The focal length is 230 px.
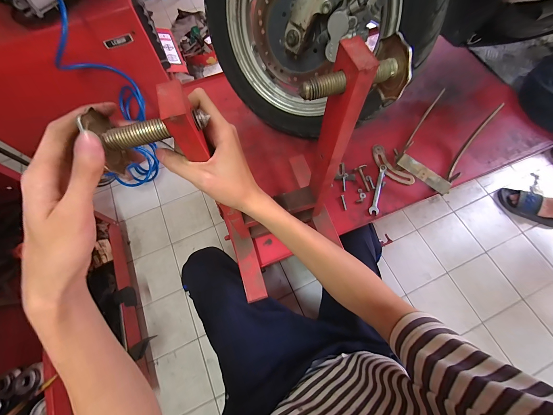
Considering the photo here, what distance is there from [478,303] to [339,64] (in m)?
1.15

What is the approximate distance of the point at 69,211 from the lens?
0.17 meters

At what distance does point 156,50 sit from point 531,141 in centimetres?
135.2

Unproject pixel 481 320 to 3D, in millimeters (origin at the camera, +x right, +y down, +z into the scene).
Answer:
(795, 439, 905)

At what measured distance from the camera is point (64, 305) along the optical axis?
0.20m

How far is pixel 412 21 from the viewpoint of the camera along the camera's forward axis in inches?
14.59

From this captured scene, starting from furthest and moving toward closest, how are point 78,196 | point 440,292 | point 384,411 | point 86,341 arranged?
point 440,292 → point 384,411 → point 86,341 → point 78,196

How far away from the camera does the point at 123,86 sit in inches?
39.40

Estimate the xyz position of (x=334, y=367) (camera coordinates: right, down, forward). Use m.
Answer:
(0.110, 0.302, 0.440)

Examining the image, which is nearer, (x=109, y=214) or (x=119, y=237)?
(x=119, y=237)

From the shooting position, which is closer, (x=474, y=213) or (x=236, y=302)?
(x=236, y=302)

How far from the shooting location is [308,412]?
38.4 cm

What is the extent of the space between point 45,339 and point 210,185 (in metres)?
0.19

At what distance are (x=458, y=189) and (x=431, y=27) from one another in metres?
1.01

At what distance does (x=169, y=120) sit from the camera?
179mm

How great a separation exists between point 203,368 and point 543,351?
1.26 meters

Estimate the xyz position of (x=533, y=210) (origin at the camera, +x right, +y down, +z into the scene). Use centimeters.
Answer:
(114.8, 1.2, 104.0)

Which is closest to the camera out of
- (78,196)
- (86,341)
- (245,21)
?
(78,196)

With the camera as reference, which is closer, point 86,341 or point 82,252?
point 82,252

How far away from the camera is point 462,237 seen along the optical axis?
103.4 centimetres

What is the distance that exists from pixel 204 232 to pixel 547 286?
145.8 centimetres

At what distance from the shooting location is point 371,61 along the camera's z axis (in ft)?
0.63

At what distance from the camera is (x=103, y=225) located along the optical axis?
3.064ft
